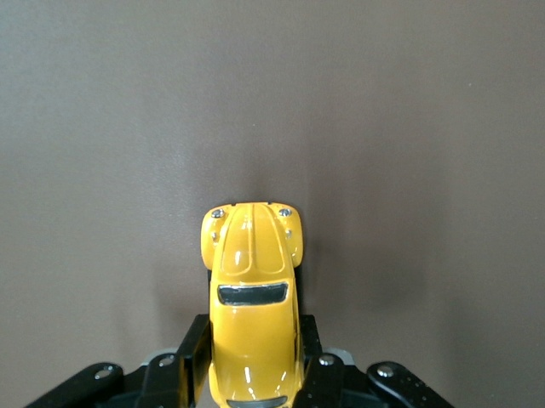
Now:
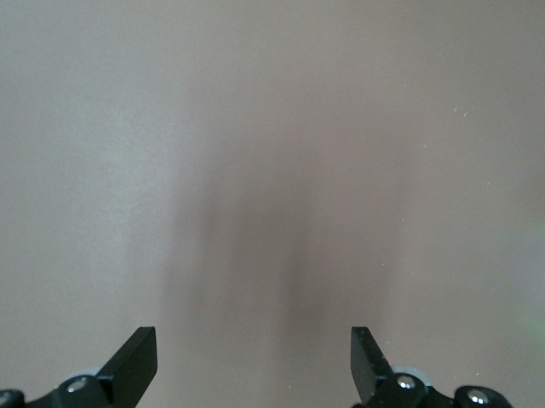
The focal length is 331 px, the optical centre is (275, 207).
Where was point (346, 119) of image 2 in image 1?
[432, 58]
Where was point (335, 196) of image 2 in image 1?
[442, 218]
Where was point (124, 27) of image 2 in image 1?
out of view
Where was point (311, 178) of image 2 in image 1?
[385, 195]
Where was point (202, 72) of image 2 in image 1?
[128, 51]
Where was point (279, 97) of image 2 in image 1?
[285, 53]
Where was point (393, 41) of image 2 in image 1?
out of view
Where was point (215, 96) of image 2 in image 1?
[162, 88]
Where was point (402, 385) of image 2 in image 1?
on the gripper
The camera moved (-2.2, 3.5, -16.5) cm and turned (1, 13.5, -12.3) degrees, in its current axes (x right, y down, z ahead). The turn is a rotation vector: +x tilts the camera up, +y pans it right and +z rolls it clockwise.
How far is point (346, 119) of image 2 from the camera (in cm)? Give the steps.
Same point in image 1: (432, 58)
Lens distortion: small
Corrected for the turn = (432, 58) rotated by (-1, -13.5, 12.3) degrees = (369, 103)
Parallax in x = 369 − 346 = 23 px
Pixels from centre = 369 − 275 = 94 px
Depth = (focal length × move right − pixels from centre × move ahead) ÷ parallax = (331 × (-2.2) − 94 × (-16.5)) ÷ 23 = (-728.2 − (-1551)) ÷ 23 = 822.8 ÷ 23 = 35.8 cm
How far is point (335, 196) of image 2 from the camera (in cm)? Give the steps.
Same point in image 1: (442, 218)
Lens distortion: small
Corrected for the turn = (442, 218) rotated by (-1, -13.5, 12.3) degrees = (348, 247)
Parallax in y = 247 − 196 = 51 px
Pixels from centre = 247 − 207 = 40 px
Depth = (focal length × move down − pixels from centre × move ahead) ÷ parallax = (331 × 3.5 − 40 × (-16.5)) ÷ 51 = (1158.5 − (-660)) ÷ 51 = 1818.5 ÷ 51 = 35.7 cm
